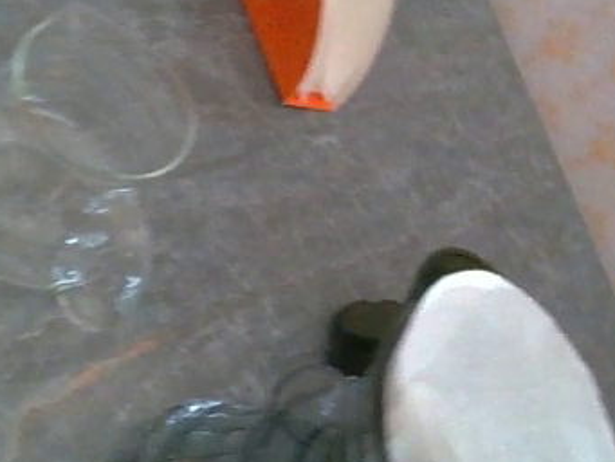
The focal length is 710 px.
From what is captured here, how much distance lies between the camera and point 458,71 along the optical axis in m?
0.707

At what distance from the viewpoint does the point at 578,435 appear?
228mm

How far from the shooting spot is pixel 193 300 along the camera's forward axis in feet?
1.273

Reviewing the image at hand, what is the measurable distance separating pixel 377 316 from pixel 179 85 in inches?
7.61

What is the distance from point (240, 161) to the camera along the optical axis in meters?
0.457

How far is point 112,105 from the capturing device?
408 millimetres

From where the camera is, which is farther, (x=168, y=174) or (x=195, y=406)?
(x=168, y=174)

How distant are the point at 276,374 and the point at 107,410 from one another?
0.106 m

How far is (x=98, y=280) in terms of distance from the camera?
35.4 cm

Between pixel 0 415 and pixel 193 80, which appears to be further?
pixel 193 80

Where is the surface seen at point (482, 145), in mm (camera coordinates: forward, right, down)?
(673, 164, -81)

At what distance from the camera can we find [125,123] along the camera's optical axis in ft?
1.341

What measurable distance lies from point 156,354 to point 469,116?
433 mm

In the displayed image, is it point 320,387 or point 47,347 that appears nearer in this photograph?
point 320,387

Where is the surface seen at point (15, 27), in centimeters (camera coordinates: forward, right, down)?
(38.6, -16.2, -11.2)

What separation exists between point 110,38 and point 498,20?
60.6 centimetres

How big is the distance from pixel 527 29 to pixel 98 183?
2.145ft

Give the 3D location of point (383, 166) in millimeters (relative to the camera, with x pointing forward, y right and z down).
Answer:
(555, 59, -50)

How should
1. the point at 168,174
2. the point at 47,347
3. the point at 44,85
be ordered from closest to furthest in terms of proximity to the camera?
the point at 47,347 → the point at 44,85 → the point at 168,174

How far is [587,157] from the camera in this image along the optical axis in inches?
31.79

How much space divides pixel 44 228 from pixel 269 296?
5.44 inches

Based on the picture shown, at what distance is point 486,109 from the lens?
71.0 cm

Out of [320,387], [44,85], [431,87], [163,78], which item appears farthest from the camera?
[431,87]
